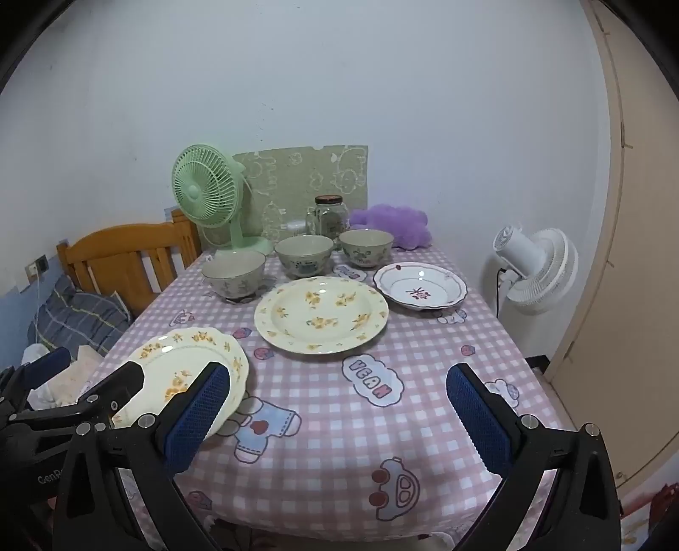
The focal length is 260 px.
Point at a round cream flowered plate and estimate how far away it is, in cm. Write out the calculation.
Position in the image: (314, 314)
Edge pixels: (254, 315), (388, 315)
Span in pixels = 388 - 254 = 134 px
Actual span ≈ 20.2 cm
Distance from the camera = focal length * actual span / span in pixels = 260 * 20.2 / 134 = 39.2 cm
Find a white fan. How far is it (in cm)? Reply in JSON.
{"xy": [543, 261], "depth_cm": 58.0}
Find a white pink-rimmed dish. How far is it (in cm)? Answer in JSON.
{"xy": [418, 285], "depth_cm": 50.7}
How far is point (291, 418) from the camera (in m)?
0.267
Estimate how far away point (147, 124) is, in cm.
57.1
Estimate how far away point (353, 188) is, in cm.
71.7
